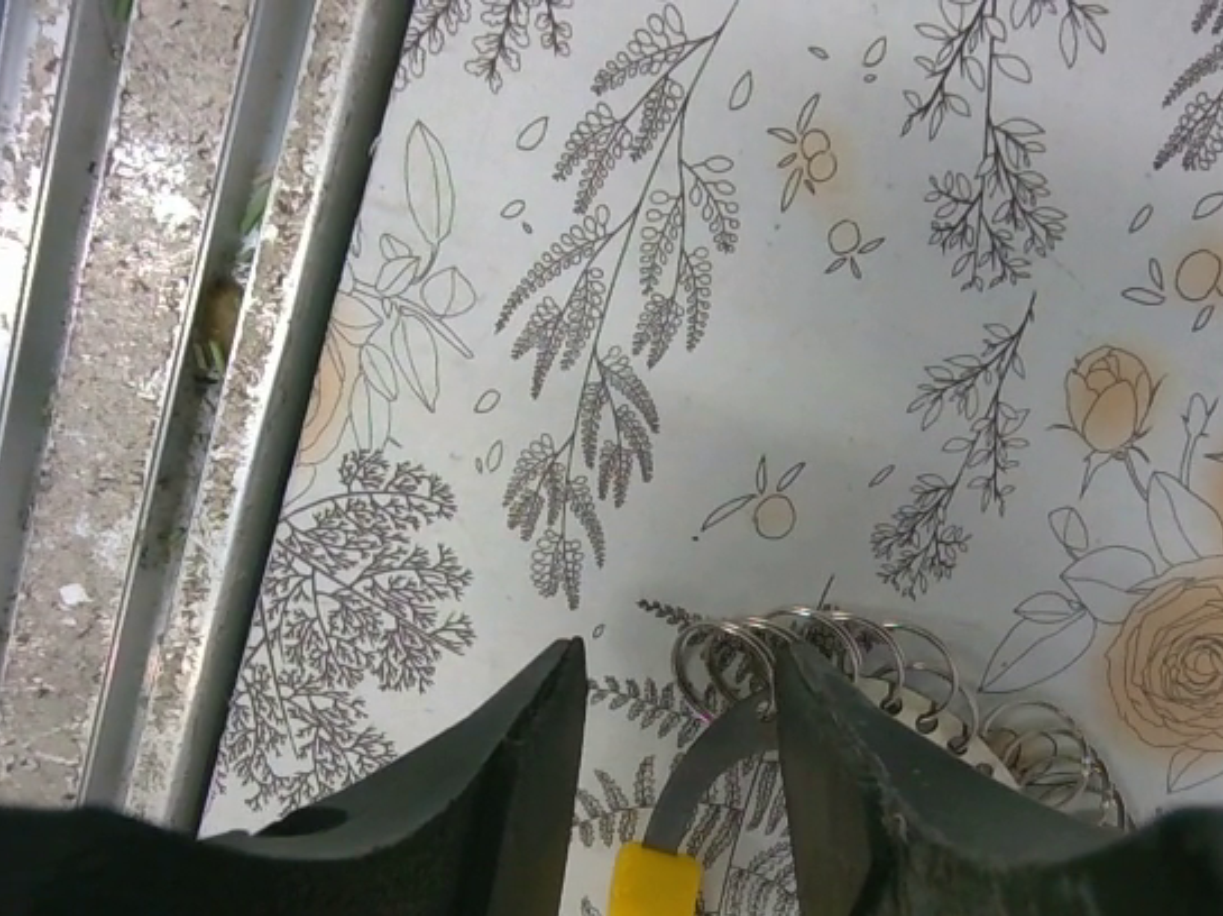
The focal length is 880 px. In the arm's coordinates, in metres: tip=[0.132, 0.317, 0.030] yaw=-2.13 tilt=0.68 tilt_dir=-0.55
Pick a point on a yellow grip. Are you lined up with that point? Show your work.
Yellow grip: at (656, 885)
Going straight down, the gripper lands at: (684, 620)
Error right in the picture ≈ -0.006 m
Error up in the picture ≈ -0.053 m
Picture right, in the arm's axes = (cos(yaw), sin(yaw)) = (cos(-2.13), sin(-2.13)) = (-0.531, -0.848)
Picture up, in the arm's axes = (-sin(yaw), cos(yaw)) = (0.848, -0.531)
Move = error right × picture right + error up × picture up = -0.006 × (-0.531, -0.848) + (-0.053) × (0.848, -0.531) = (-0.042, 0.033) m
Goal = tip + move = (0.132, 0.317) + (-0.042, 0.033) = (0.090, 0.350) m
Distance to move = √((-0.042)² + 0.033²) = 0.053 m
Lined up (within 0.02 m)? 0.053 ≥ 0.02, so no
